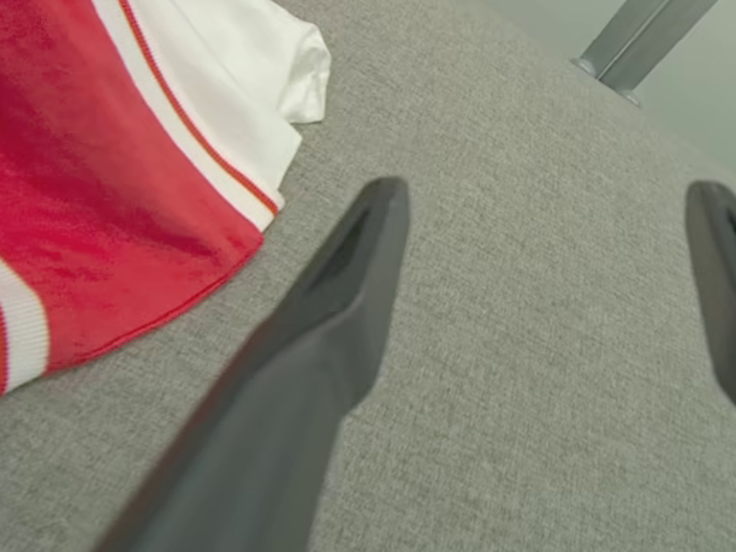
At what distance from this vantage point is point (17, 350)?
0.588 ft

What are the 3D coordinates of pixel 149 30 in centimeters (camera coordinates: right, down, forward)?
(-6.3, -7.1, 20.8)

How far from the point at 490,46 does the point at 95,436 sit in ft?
0.925

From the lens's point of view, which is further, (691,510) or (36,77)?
(691,510)

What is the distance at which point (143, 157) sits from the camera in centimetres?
19.7

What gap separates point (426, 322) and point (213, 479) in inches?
6.76

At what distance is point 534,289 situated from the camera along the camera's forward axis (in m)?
0.267

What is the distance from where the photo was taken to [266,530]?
2.79 inches

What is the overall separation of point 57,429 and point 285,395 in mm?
126

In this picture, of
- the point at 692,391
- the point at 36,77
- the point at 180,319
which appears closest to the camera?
the point at 36,77

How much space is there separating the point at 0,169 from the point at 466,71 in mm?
214

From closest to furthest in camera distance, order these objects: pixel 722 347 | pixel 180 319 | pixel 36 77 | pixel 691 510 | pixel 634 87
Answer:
pixel 722 347, pixel 36 77, pixel 180 319, pixel 691 510, pixel 634 87

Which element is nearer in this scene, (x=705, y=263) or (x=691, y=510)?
(x=705, y=263)

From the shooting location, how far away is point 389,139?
280mm

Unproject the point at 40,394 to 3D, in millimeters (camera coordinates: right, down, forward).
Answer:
(-75, 26, 186)

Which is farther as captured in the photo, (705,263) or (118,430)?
(118,430)

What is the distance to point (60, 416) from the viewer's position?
0.186m

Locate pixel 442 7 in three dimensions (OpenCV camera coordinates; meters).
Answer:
(0.040, -0.151, 0.375)

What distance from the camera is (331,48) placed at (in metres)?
0.299

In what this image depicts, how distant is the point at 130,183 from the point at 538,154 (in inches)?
7.52

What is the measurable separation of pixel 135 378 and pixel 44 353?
0.073 feet

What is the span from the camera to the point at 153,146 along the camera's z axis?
0.654ft

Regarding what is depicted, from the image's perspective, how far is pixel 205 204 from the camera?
0.212 meters
